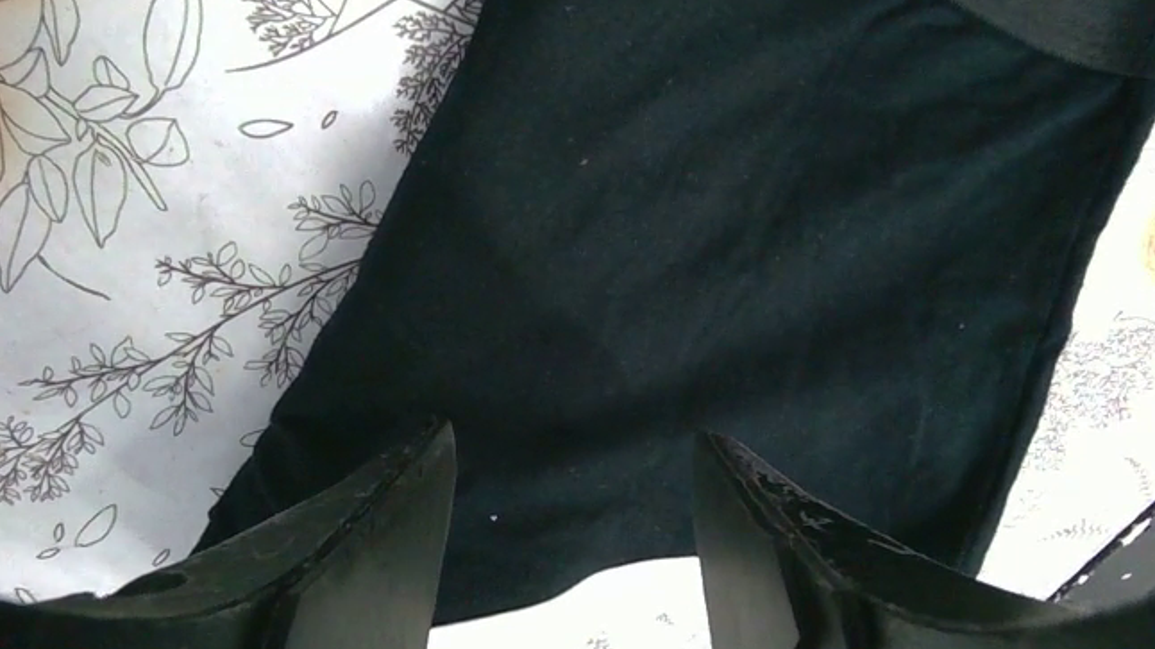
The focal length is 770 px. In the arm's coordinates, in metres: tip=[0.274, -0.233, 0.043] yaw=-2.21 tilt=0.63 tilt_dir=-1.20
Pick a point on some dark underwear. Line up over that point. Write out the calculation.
Dark underwear: at (750, 208)
Spot straight below the gripper: (532, 404)
Offset right in the picture: about 0.051 m
Offset up in the picture: about 0.040 m
Picture right, in the arm's axes = (cos(yaw), sin(yaw)) = (cos(-2.21), sin(-2.21)) = (-0.597, -0.803)
Picture up, in the arm's axes = (-sin(yaw), cos(yaw)) = (0.803, -0.597)
Move = offset right * picture right + offset up * picture up = 0.051 * (-0.597, -0.803) + 0.040 * (0.803, -0.597) = (0.002, -0.065) m
New position = tip + move = (0.274, -0.233) + (0.002, -0.065) = (0.276, -0.298) m
Distance to move = sqrt(0.002^2 + (-0.065)^2) = 0.065 m
Lined up to begin with (within 0.02 m)? 0.065 >= 0.02, so no
